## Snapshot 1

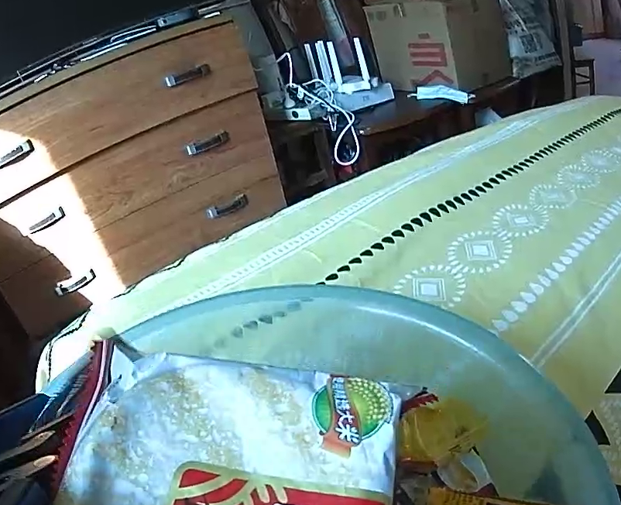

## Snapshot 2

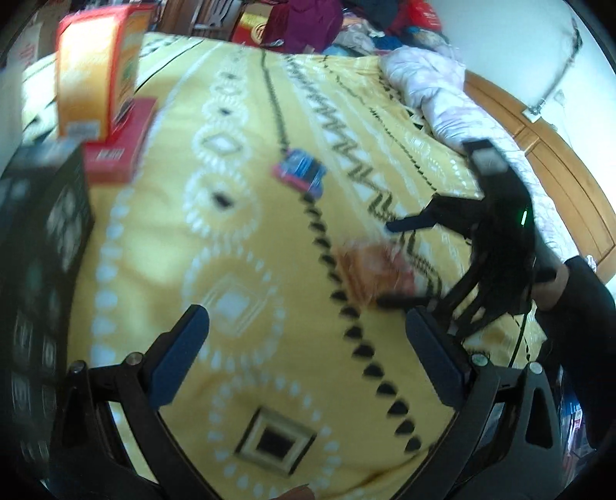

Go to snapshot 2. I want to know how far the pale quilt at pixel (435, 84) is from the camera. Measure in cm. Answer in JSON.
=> {"value_cm": 64.1}
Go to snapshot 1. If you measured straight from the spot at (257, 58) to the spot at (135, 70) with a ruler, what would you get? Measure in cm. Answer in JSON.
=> {"value_cm": 50.8}
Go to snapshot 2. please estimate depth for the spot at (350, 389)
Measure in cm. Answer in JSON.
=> {"value_cm": 13.5}
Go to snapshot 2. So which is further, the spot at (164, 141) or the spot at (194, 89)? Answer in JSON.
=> {"value": "spot at (194, 89)"}
